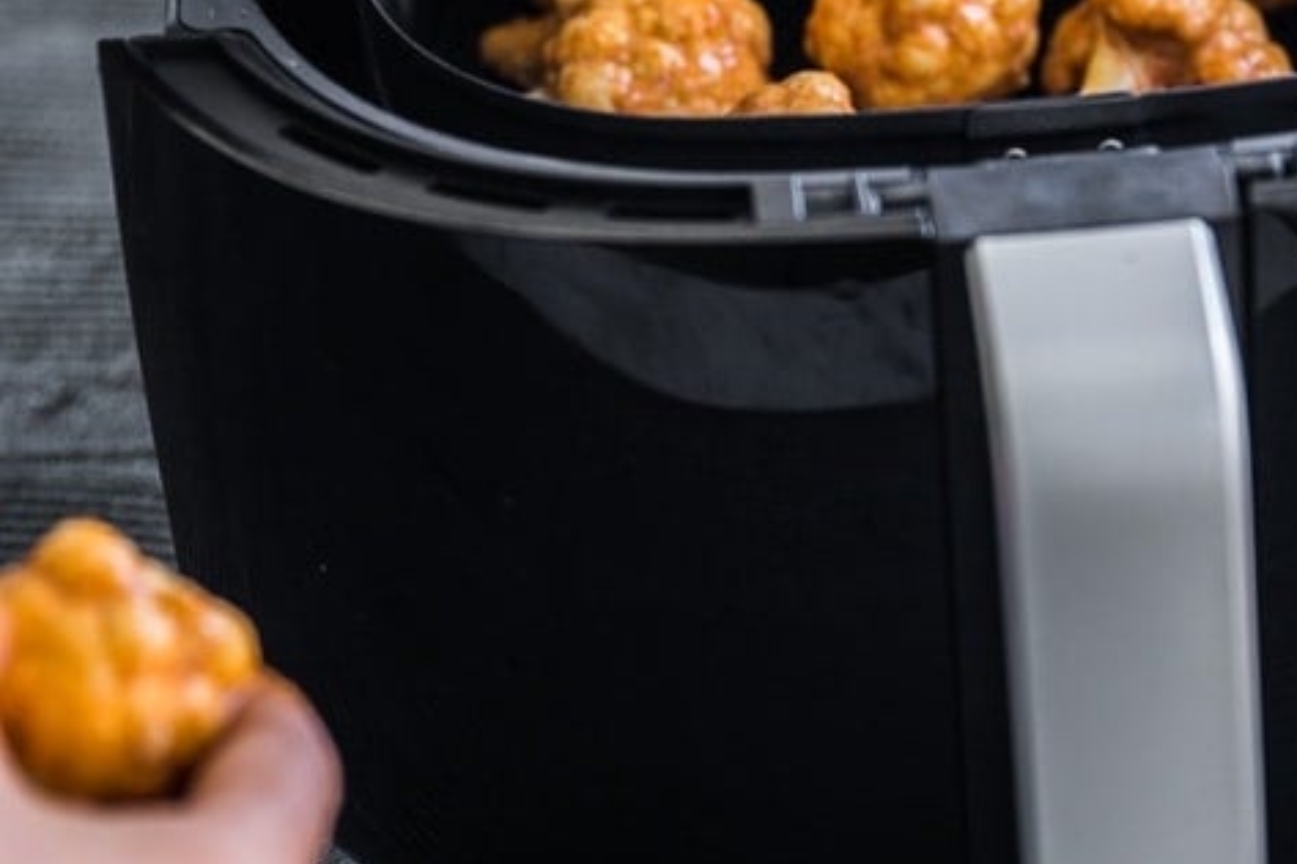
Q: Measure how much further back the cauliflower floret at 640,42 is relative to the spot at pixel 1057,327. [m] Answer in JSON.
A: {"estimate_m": 0.174}
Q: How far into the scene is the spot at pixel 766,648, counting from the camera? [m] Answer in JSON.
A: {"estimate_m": 0.815}
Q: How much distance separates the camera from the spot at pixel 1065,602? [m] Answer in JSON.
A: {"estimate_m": 0.756}
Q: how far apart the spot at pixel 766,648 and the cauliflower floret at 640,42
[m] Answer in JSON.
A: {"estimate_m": 0.150}
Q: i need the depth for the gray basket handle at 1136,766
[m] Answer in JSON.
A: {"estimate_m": 0.766}
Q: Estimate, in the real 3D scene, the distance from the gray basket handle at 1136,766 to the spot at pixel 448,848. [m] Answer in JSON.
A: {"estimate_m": 0.140}
